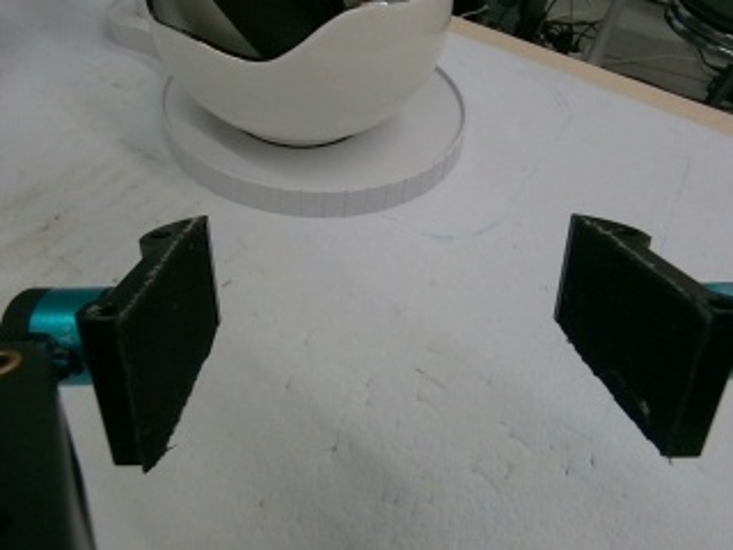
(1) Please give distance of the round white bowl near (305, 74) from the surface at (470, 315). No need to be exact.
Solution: 11 cm
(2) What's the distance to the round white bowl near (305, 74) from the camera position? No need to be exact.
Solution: 18 cm
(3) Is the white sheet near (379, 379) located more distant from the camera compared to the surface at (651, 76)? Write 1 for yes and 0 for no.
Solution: 0
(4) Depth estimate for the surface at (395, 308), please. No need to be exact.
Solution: 20 cm
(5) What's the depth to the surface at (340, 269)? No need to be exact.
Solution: 21 cm
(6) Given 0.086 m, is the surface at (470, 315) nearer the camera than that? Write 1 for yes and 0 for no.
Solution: 0
